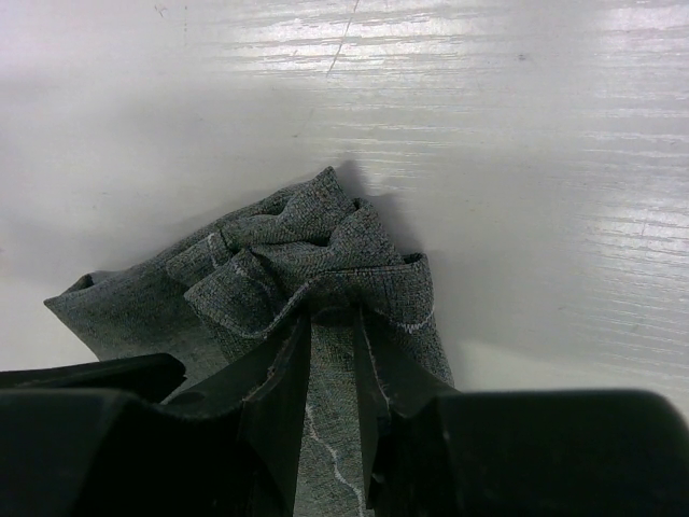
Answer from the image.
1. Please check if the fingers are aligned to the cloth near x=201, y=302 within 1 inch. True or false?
false
